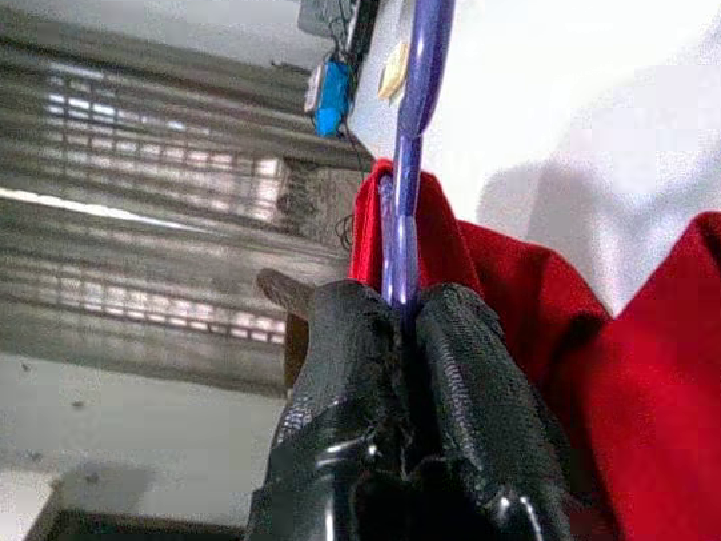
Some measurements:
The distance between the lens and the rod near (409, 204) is 0.097 m.
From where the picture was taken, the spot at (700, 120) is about 0.163 m away.
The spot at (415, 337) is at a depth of 0.085 m.
